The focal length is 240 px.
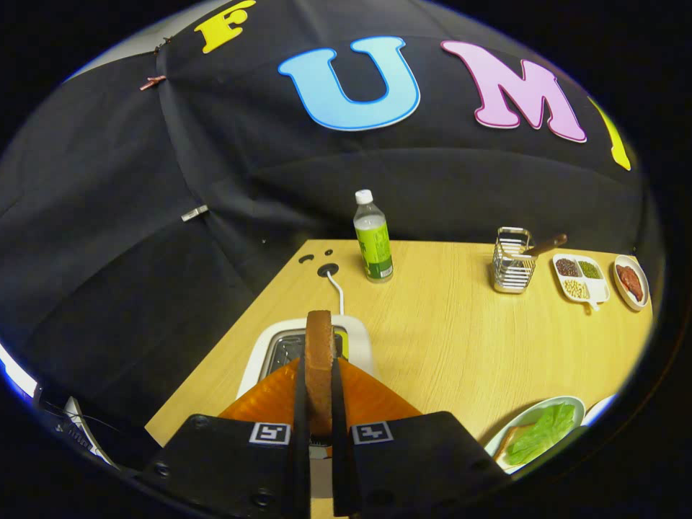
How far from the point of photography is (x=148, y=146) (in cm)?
49.4

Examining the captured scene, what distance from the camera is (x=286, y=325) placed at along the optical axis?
0.807 feet

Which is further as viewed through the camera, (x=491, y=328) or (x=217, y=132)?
(x=217, y=132)

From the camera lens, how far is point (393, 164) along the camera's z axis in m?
0.530

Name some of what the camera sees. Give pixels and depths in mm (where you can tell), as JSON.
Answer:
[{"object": "white tray", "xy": [580, 278]}, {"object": "pale green plate", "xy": [532, 414]}, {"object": "wire holder", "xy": [512, 261]}, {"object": "capped bottle", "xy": [373, 237], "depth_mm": 464}, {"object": "toaster", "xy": [359, 335], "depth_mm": 212}, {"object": "brown-handled utensil", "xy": [545, 245]}]

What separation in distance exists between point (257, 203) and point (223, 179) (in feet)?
0.541

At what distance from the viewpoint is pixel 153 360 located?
0.534 meters

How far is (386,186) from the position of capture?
0.578 metres

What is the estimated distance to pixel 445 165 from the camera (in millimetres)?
484

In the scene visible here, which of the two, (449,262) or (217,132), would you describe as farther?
(217,132)

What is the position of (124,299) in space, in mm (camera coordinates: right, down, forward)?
(-681, 135, 479)

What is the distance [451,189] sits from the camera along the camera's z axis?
518mm

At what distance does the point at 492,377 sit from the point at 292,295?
18.41 inches

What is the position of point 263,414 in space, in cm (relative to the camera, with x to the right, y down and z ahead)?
(-3.3, 7.4, 7.4)

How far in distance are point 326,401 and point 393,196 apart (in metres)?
0.575

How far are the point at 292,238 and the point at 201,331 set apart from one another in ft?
1.747

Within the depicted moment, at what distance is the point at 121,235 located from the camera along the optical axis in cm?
47.2

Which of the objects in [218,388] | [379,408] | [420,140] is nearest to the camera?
[379,408]
